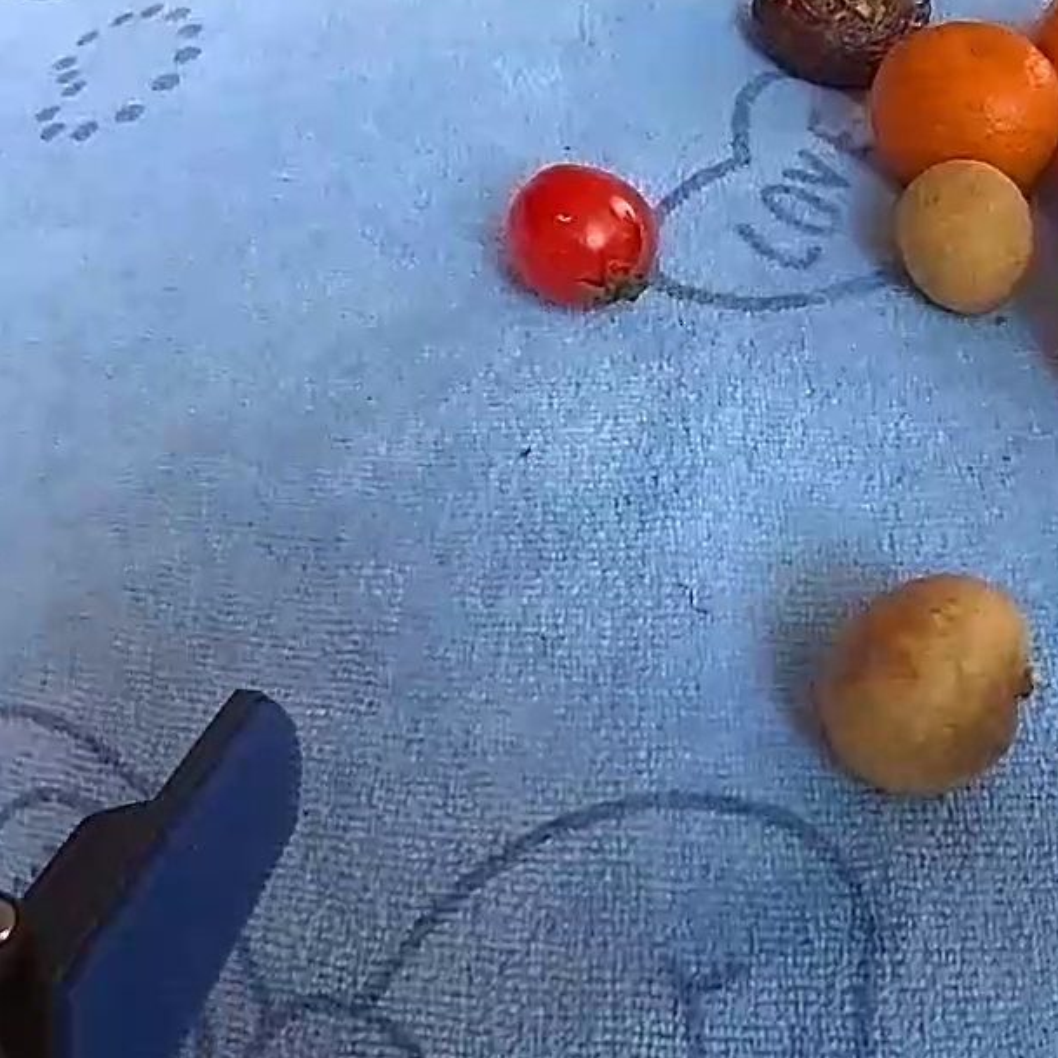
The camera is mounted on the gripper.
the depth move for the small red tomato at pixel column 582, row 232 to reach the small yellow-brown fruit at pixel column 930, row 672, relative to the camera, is closer
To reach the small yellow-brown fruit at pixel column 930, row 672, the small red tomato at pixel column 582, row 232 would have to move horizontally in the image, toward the right.
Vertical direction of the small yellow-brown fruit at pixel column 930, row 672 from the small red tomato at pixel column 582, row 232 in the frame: down
